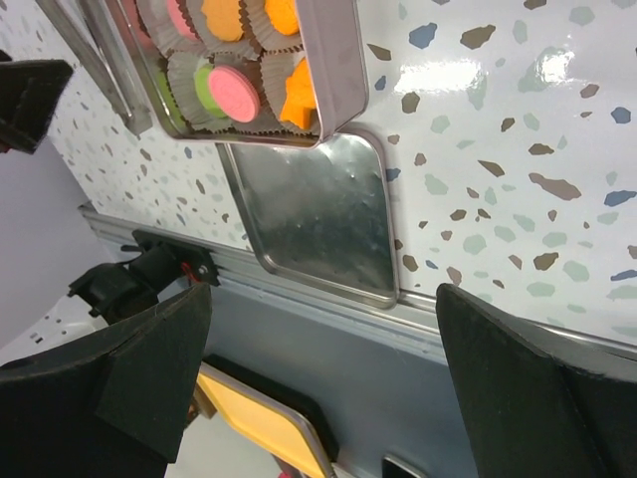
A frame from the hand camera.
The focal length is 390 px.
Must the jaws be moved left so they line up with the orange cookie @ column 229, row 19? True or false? True.
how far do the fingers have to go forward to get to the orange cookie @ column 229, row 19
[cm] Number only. 21.6
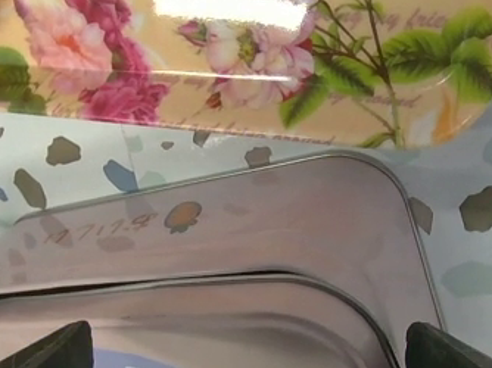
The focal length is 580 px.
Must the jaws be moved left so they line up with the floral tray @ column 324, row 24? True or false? False.
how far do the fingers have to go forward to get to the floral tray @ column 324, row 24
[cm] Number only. 6.4
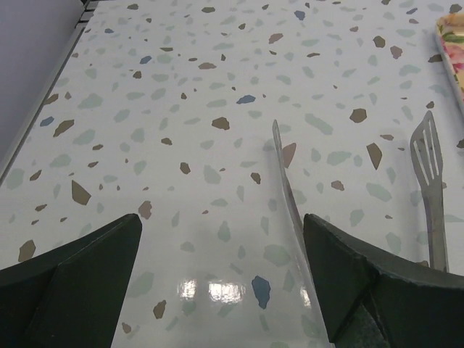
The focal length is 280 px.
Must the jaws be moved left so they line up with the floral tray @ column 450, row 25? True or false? False.
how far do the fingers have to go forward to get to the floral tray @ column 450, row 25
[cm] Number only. 23.7
